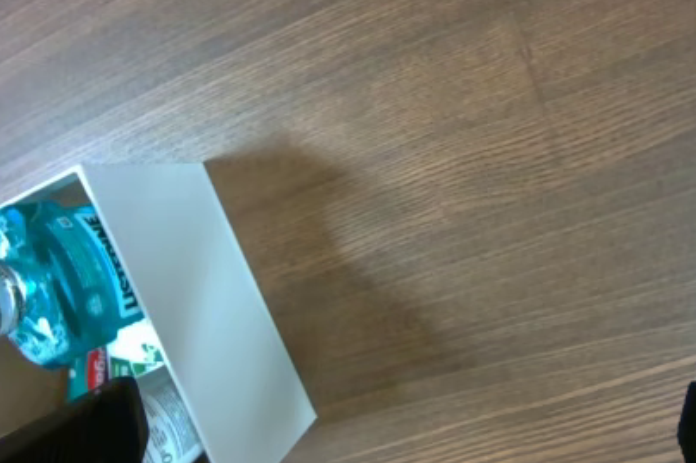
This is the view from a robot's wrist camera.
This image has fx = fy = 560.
The bottle has a depth from the camera of 9.2 inches.
Relative to the end effector, the bottle falls on the left.
